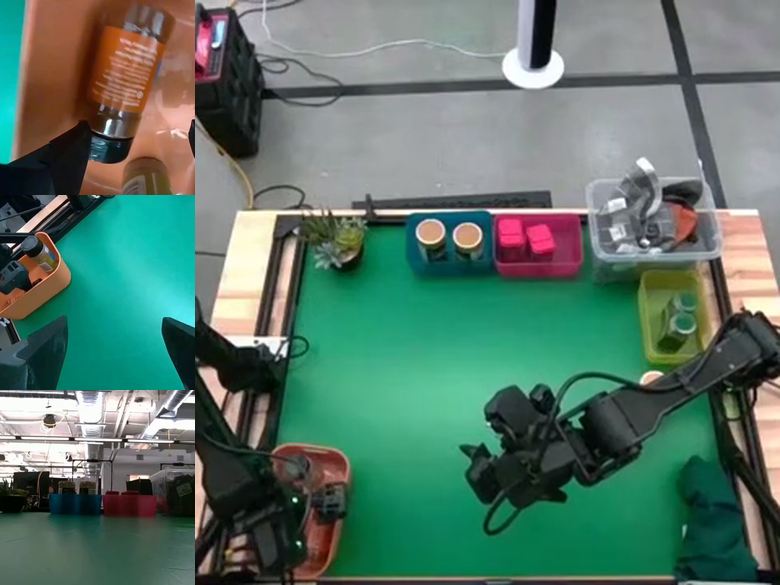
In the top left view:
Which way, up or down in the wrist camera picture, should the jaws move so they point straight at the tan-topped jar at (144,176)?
Down
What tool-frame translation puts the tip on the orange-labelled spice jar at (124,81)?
0.9 cm left, 2.9 cm up, 0.9 cm forward
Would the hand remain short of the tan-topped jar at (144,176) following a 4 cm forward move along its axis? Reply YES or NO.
NO
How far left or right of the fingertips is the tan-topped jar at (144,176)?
0.8 cm right
